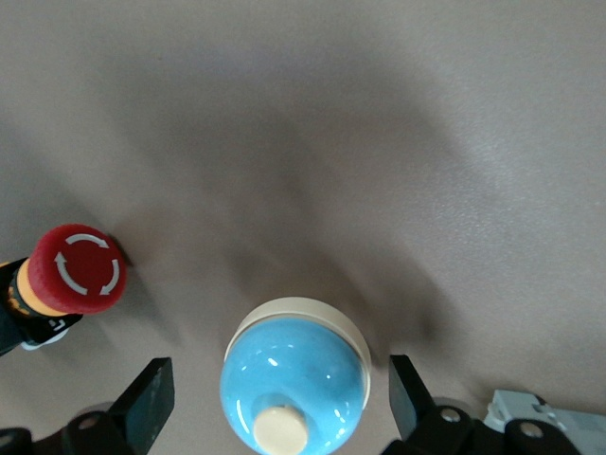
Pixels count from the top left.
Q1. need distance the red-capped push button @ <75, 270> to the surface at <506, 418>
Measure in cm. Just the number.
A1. 17.6

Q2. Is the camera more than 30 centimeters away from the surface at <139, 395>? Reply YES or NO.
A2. NO.

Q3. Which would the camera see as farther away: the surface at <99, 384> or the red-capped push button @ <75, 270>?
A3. surface at <99, 384>

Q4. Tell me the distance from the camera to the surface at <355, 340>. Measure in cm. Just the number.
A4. 14.8

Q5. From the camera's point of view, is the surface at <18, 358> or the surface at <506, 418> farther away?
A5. surface at <18, 358>

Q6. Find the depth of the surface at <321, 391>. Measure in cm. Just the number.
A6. 12.7

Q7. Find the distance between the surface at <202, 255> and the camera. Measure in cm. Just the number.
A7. 15.8

